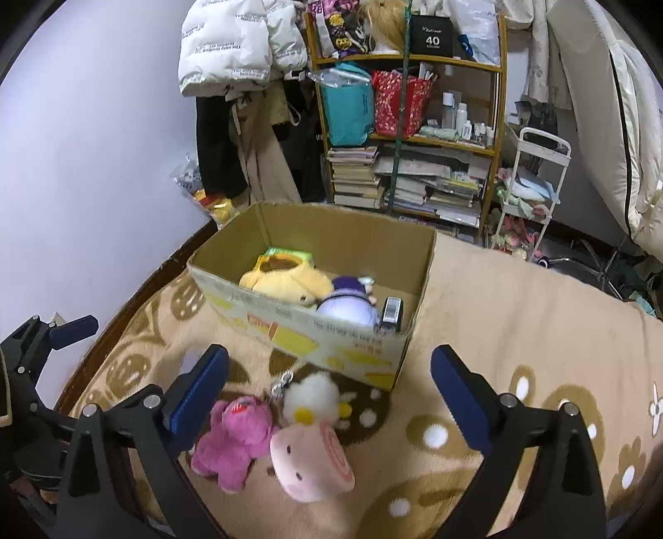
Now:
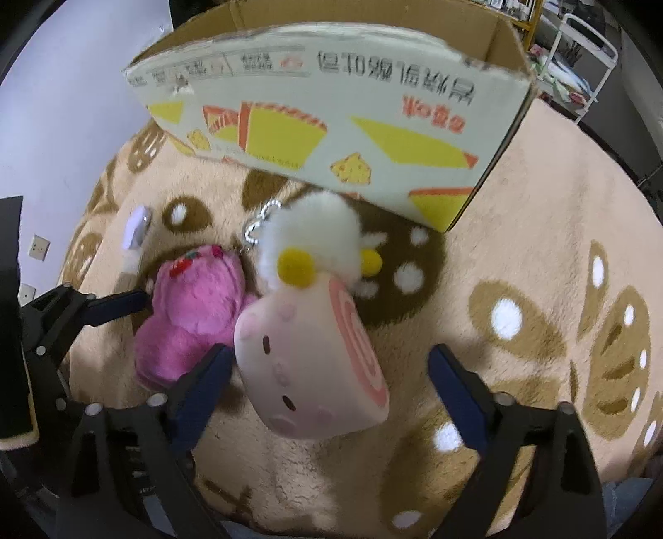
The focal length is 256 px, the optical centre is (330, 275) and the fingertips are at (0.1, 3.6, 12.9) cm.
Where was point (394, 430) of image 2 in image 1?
[365, 500]
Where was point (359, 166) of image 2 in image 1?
[337, 362]
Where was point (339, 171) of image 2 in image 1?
[327, 362]
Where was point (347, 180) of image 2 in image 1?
[332, 366]
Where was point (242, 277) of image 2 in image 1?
[271, 416]
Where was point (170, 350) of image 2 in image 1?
[226, 451]
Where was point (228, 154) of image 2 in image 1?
[259, 336]
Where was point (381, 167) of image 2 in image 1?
[348, 363]
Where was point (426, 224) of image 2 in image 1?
[378, 387]
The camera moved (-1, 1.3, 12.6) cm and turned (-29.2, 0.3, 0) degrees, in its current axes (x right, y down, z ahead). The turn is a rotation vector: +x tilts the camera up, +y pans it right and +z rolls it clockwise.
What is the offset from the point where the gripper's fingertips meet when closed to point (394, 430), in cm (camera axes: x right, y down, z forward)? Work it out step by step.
Same point in image 1: (365, 500)
Lens distortion: too large to triangulate
Estimated depth: about 13.1 cm
Right of the camera: about 3.9 cm
Down from the camera: about 9.4 cm
Offset = (right, down, depth) - fingertips = (3.9, 9.4, 13.1) - (0.1, 3.6, 12.9) = (3.8, 5.8, 0.2) cm
Between the fingers? no
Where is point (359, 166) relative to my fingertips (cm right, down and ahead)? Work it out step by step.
Same point in image 1: (337, 362)
Lens distortion: too large to triangulate
Estimated depth: about 12.5 cm
Right of the camera: about 1.6 cm
Down from the camera: about -5.7 cm
Offset = (right, down, depth) - fingertips = (1.6, -5.7, 12.5) - (0.1, 3.6, 12.9) = (1.5, -9.3, -0.4) cm
Between the fingers? no
